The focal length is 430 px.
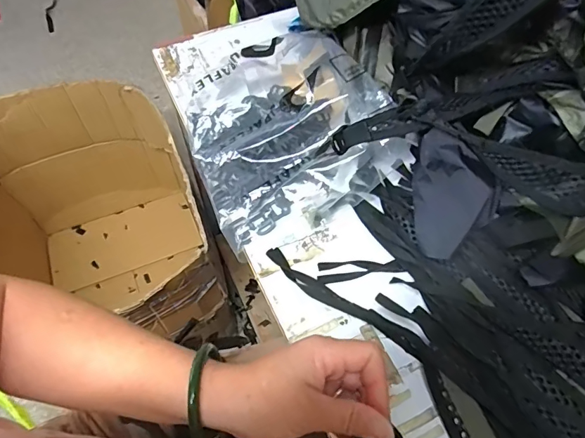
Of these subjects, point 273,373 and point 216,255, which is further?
point 216,255

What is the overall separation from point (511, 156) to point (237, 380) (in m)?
0.350

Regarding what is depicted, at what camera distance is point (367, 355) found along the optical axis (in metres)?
0.297

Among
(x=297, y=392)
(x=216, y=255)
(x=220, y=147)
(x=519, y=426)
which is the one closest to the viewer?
(x=297, y=392)

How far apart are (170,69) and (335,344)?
55.9 cm

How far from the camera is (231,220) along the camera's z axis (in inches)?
21.42

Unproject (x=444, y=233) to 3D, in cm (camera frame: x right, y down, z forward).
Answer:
(16.2, 1.5, 45.8)

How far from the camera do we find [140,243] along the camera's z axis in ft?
4.365

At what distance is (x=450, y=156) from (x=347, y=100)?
0.688ft

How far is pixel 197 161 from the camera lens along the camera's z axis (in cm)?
58.6

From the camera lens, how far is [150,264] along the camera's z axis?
1.292 metres

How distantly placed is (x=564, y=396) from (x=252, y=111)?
45.5cm

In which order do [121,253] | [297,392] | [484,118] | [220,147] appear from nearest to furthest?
[297,392] < [484,118] < [220,147] < [121,253]

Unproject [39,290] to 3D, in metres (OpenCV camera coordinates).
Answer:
(-0.195, 0.056, 0.332)

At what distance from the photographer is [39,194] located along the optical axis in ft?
3.943

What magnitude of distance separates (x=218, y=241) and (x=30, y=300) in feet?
2.746

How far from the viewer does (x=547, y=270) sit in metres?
0.426

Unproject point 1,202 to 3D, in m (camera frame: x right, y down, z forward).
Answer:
(-0.738, -0.042, 1.092)

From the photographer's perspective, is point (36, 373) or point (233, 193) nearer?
point (36, 373)

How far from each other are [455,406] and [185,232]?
41.27 inches

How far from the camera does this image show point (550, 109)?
16.94 inches

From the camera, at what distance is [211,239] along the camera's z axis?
1.153m

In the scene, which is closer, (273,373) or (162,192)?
(273,373)
